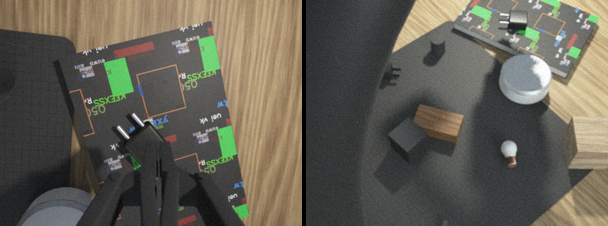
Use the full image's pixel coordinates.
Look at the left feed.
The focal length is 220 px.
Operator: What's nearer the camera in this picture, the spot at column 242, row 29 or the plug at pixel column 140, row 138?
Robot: the plug at pixel column 140, row 138
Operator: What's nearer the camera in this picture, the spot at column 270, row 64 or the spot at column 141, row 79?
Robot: the spot at column 141, row 79
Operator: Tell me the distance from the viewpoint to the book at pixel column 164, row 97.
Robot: 22.8 cm
